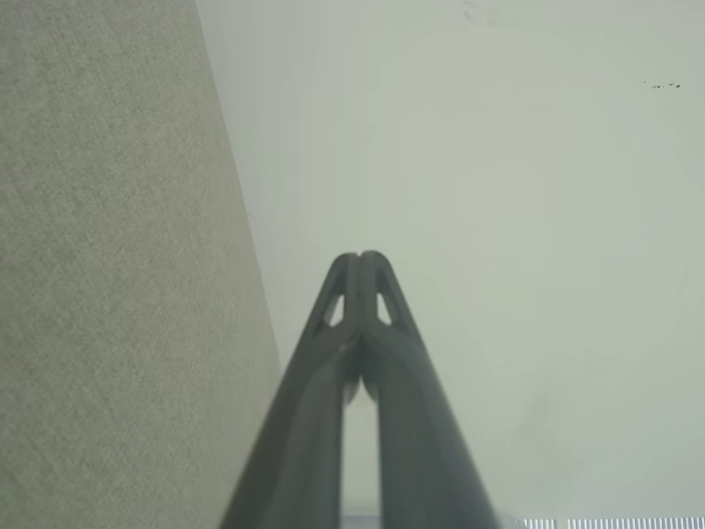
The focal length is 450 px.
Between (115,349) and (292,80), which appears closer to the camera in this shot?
(115,349)

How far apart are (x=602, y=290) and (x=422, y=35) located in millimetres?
452

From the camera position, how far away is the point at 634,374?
2.455 ft

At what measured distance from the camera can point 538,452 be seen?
84.9 cm

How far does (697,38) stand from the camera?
0.468 m

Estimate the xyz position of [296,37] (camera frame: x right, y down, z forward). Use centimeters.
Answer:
(-6.8, -27.3, 52.7)

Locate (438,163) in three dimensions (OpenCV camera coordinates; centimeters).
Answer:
(11.6, -13.9, 60.5)

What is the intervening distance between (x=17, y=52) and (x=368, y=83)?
0.438 m

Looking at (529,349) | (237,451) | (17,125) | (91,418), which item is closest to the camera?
(17,125)

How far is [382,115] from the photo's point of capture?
57.7 cm

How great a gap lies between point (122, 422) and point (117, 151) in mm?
138

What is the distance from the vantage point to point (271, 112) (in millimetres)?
589

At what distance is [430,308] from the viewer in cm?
75.2

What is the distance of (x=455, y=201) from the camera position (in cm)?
62.5

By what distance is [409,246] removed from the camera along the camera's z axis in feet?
2.283

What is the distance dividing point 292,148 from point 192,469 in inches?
16.73

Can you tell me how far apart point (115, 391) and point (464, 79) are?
19.43 inches

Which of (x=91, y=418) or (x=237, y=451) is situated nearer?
(x=91, y=418)

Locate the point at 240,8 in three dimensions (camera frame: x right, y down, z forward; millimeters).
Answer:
(-132, -299, 511)

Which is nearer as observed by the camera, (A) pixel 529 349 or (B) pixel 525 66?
(B) pixel 525 66

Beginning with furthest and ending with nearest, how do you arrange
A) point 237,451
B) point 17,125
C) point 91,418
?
1. point 237,451
2. point 91,418
3. point 17,125

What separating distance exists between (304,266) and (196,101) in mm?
429

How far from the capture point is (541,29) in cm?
49.1
